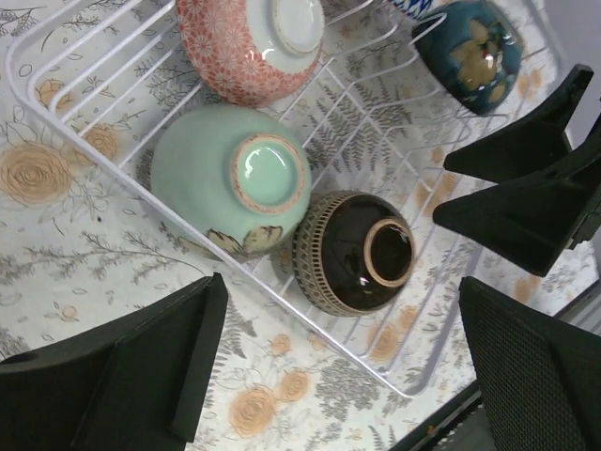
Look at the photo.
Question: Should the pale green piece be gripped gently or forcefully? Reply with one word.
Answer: Gently

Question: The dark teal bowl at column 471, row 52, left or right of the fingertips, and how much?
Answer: right 116 millimeters

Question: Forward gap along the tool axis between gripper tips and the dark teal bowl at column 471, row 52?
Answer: ~275 millimeters

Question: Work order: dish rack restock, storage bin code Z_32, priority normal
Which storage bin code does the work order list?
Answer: Z_32

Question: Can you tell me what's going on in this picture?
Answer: A black gripper is poised over a white wire rack holding several upturned bowls, set on a floral-patterned surface.

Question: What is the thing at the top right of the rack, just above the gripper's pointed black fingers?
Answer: A dark teal floral bowl

